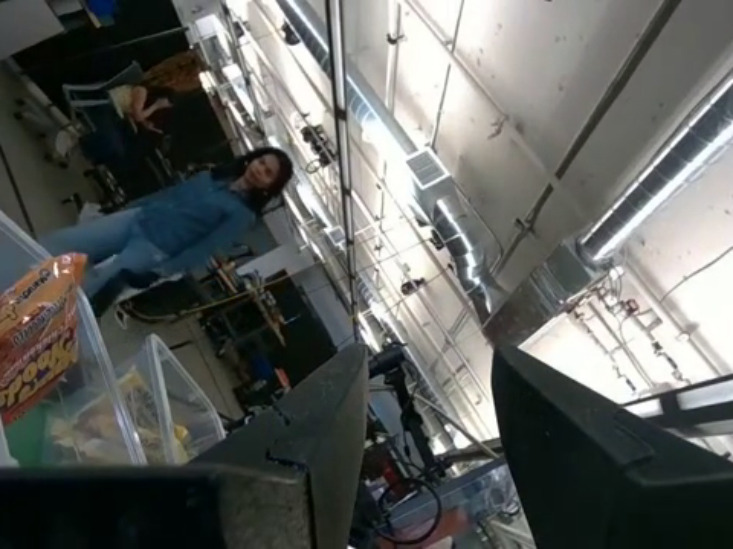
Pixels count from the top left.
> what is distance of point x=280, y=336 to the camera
Approx. 480.0 cm.
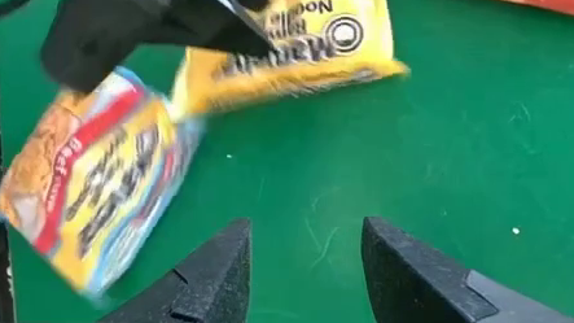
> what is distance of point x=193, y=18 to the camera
Approx. 20.2 cm.
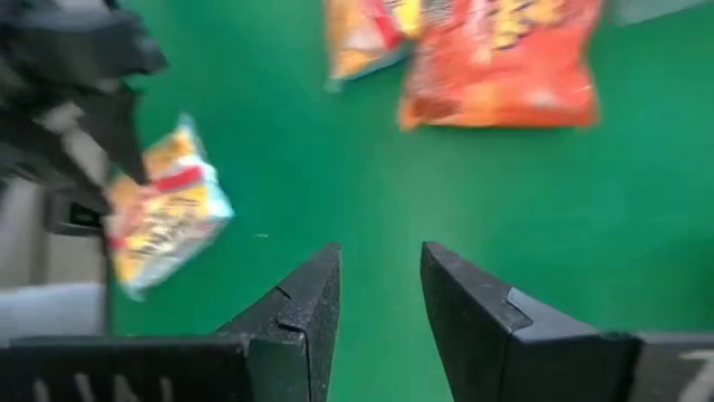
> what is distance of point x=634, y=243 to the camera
Approx. 22.4 cm.
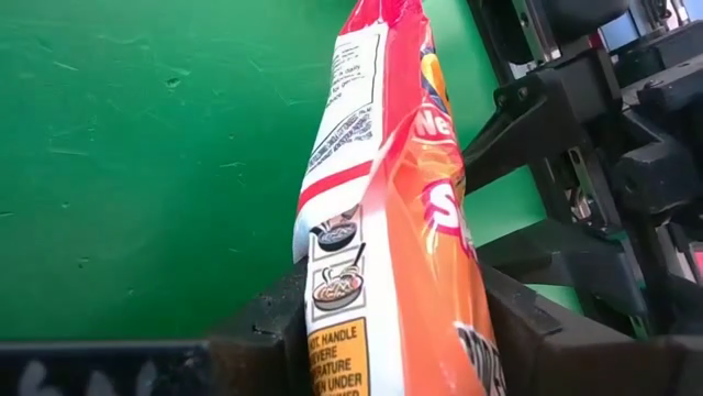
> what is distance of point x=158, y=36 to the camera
Approx. 12.2 cm.
